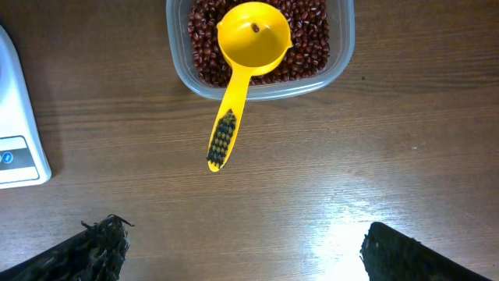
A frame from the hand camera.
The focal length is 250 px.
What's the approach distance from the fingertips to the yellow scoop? 0.198 metres.
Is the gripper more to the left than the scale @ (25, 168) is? No.
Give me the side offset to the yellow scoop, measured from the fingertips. 0.005 metres to the right.
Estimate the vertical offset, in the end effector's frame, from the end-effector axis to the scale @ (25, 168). 0.085 metres down.
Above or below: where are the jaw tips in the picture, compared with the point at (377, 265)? Above.
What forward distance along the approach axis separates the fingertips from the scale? 0.185 metres.
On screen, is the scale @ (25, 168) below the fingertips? No.
